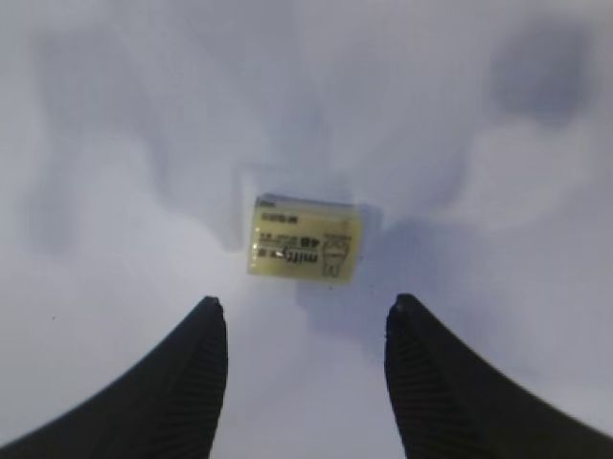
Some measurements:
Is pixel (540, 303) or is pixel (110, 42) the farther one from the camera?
pixel (540, 303)
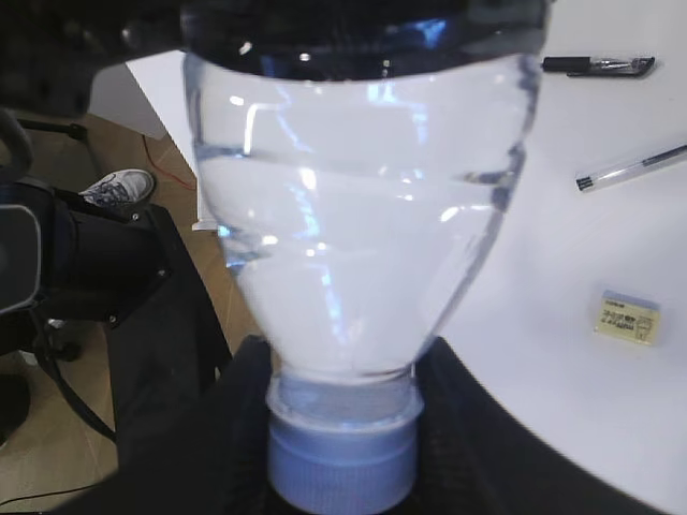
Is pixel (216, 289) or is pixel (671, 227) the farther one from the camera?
pixel (216, 289)
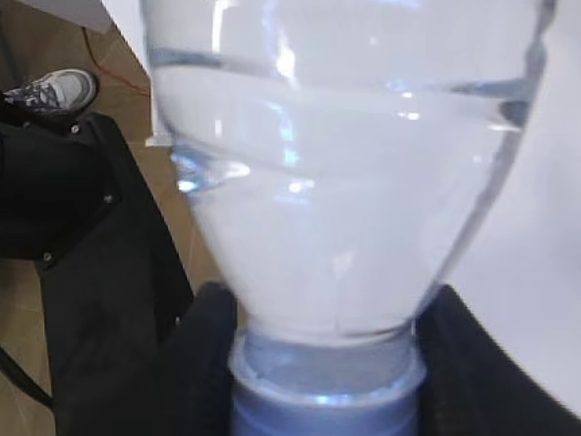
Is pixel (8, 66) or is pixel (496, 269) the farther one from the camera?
pixel (8, 66)
